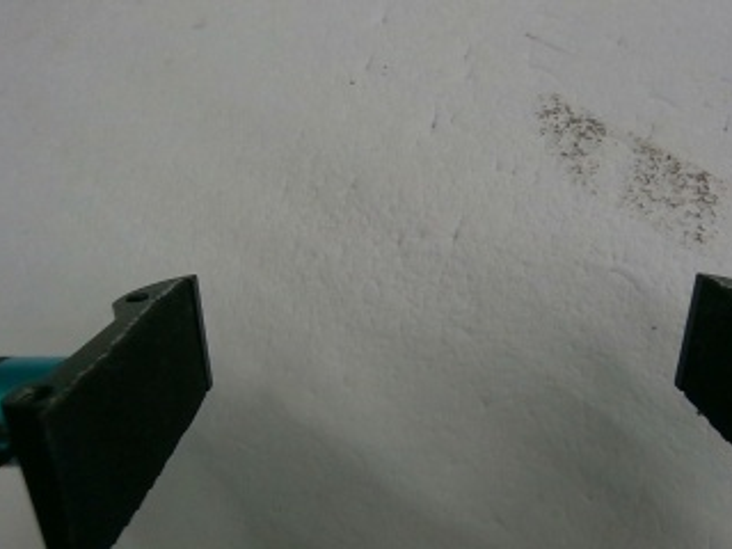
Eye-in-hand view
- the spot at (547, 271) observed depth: 11.7 centimetres.
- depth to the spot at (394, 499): 10.1 centimetres.
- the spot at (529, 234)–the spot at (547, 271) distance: 1.0 centimetres.
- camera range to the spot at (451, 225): 12.3 centimetres.
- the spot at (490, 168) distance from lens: 12.8 centimetres.
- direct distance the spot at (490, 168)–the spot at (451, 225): 2.0 centimetres.
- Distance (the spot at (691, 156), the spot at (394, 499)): 11.4 centimetres.
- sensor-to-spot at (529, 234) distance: 12.1 centimetres.
